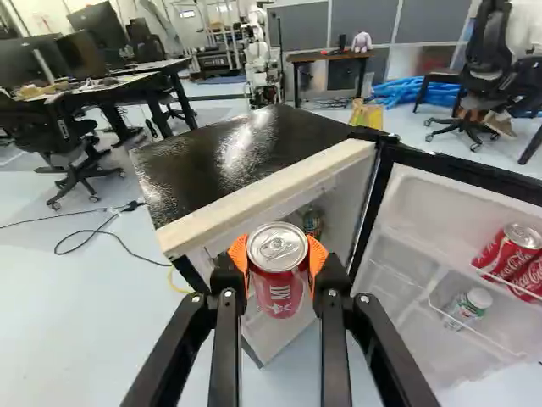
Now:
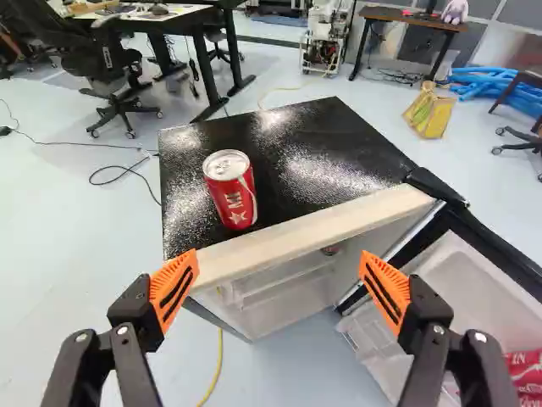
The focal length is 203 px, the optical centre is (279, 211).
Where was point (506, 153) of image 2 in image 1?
[437, 137]
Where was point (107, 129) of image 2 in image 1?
[69, 199]
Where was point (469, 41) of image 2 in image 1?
[379, 63]
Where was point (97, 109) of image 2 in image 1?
[56, 182]
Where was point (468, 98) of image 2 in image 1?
[393, 106]
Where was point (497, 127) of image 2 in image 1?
[424, 120]
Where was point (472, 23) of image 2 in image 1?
[377, 49]
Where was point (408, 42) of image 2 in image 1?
[332, 75]
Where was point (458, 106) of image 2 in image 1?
[386, 112]
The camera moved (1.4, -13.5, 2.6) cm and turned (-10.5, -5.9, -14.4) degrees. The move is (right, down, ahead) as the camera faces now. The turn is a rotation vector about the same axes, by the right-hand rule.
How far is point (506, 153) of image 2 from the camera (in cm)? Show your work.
Match in image 1: (437, 137)
Lens distortion: too large to triangulate
Depth ≈ 172.1 cm
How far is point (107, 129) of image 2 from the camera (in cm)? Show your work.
Match in image 1: (69, 199)
Lens distortion: small
Without the rotation = (69, 199) rotated by (10.5, 5.9, 14.4) degrees = (113, 116)
Parallax in y = 116 - 129 = -13 px
Pixels from centre = 116 - 211 = -95 px
Depth = (focal length × move down - pixels from centre × move ahead) / parallax = (203 × (-13.5) - (-95) × 2.6) / (-13) = (-2740.5 - (-247)) / (-13) = -2493.5 / (-13) = 191.8 cm
